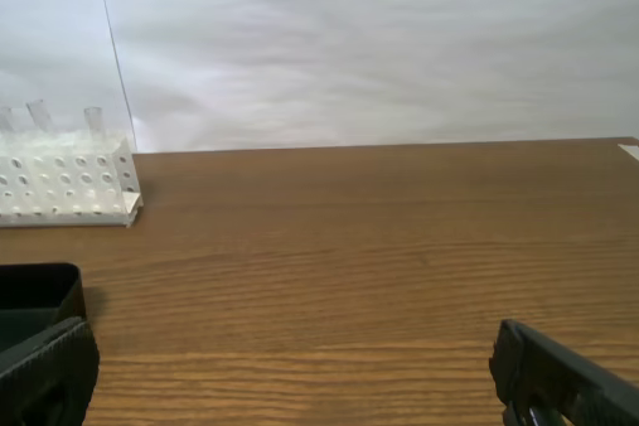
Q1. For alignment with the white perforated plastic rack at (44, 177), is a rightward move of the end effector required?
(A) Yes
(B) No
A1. B

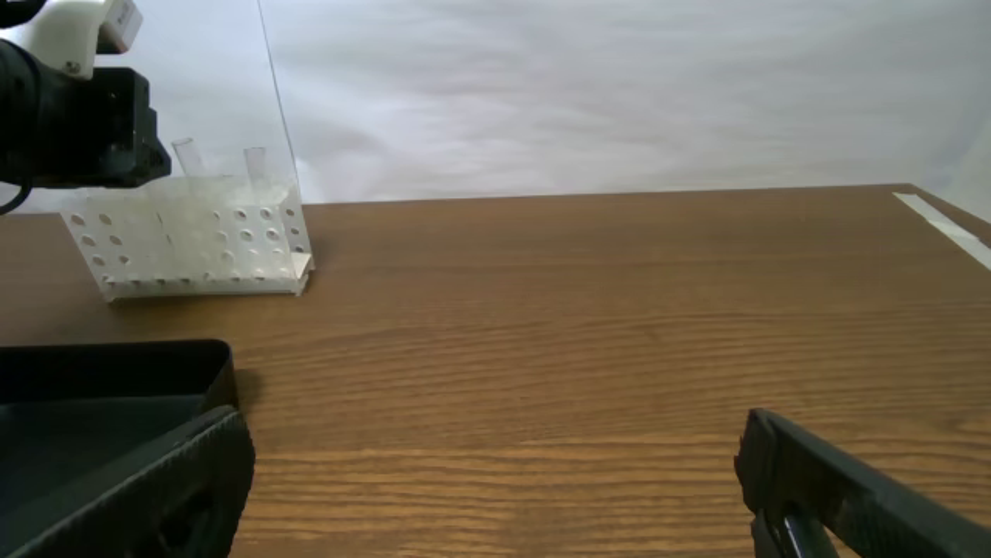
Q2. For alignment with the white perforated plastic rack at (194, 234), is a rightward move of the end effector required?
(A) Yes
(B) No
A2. B

